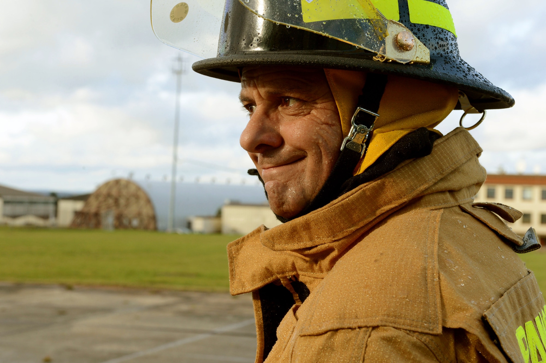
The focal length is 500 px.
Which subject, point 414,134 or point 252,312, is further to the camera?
point 252,312

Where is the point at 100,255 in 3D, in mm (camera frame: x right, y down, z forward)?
(-7374, 3158, 21516)

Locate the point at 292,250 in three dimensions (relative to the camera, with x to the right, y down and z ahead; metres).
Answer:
(0.05, 0.19, 1.38)

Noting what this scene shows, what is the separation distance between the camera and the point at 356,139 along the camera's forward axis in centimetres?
135

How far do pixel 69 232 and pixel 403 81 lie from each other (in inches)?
1601

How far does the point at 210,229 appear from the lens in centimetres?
4672

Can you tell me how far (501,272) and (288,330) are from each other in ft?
1.76

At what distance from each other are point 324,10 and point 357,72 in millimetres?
189

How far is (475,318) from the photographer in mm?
958

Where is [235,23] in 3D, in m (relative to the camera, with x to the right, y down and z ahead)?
(-0.12, -0.51, 1.62)

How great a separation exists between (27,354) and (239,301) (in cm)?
538

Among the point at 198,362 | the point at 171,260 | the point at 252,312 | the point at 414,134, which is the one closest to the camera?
the point at 414,134

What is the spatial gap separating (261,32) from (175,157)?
45.8 meters

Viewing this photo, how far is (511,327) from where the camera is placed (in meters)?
1.09

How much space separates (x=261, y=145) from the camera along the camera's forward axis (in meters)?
1.50

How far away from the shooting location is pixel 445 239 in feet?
3.67

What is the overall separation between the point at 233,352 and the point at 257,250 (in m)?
6.11

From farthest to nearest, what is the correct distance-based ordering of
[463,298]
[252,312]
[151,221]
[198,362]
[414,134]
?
[151,221]
[252,312]
[198,362]
[414,134]
[463,298]

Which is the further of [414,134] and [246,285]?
[246,285]

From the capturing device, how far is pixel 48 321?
896cm

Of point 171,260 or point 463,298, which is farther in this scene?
point 171,260

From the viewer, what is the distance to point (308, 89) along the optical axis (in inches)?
56.9

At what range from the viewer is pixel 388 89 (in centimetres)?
138
